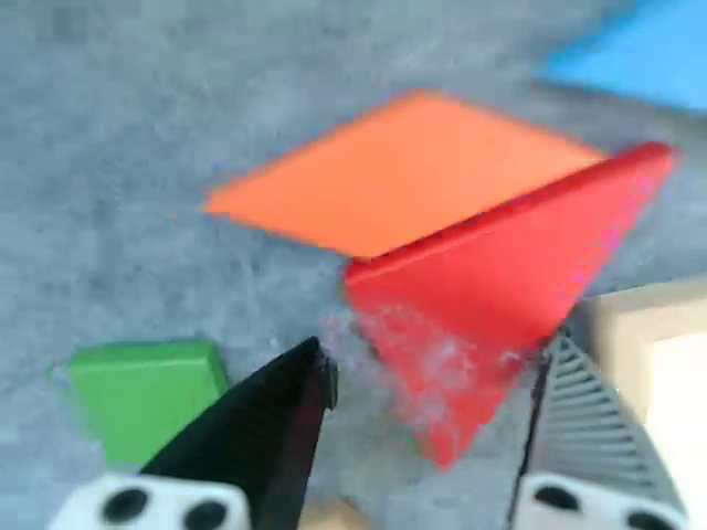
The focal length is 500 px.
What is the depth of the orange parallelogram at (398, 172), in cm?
9.6
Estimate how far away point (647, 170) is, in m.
0.091
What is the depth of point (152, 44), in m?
0.085
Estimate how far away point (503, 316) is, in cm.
10.9
